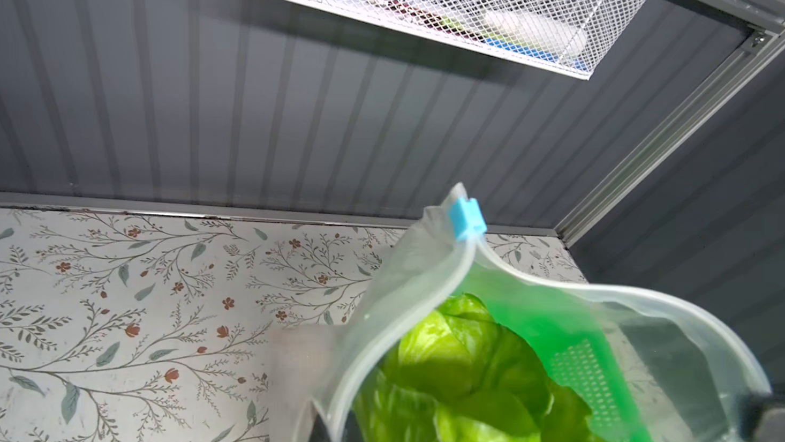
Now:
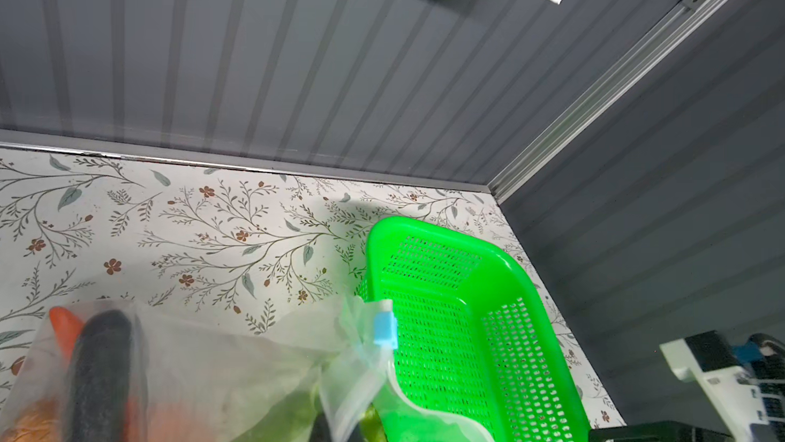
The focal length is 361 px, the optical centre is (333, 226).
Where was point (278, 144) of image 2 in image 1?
[350, 201]
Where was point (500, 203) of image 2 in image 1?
[569, 246]
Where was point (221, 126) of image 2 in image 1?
[305, 189]
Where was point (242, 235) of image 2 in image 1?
[323, 279]
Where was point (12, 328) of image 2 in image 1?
[164, 347]
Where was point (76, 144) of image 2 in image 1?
[200, 210]
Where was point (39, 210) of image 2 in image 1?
[179, 261]
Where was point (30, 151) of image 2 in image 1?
[172, 217]
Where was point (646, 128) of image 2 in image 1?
[718, 169]
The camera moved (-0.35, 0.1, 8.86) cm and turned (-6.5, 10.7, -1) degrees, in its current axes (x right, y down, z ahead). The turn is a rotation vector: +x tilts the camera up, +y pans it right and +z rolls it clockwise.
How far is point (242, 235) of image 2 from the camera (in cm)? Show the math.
Match in image 1: (323, 279)
Lens distortion: small
Without the rotation = (323, 279) rotated by (6.5, -10.7, 1) degrees = (254, 238)
Shift in x = 254 - 242 = 12 px
Pixels from centre = 254 - 333 = -79 px
Depth = (focal length × move right - pixels from centre × move ahead) / shift = (361 × (-0.35) - (-79) × 8.86) / 12 = (-126.35 - (-699.94)) / 12 = 573.59 / 12 = 47.8 cm
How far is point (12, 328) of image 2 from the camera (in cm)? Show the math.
Match in image 1: (164, 347)
Lens distortion: small, but non-square pixels can throw off triangulation
Depth ≈ 31.7 cm
